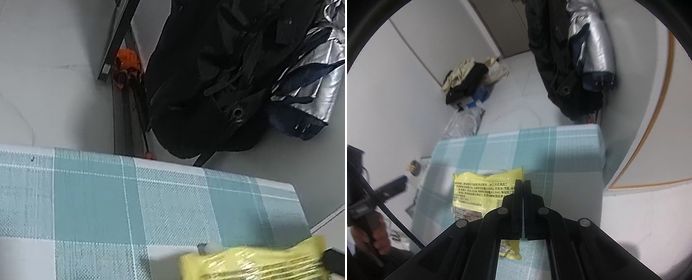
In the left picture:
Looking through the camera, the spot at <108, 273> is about 8.4 inches away.
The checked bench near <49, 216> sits 8.7 inches from the camera.
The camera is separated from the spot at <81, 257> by 8.3 inches.
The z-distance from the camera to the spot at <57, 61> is 41.6 inches.
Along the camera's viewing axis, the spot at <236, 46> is 16.2 inches out.
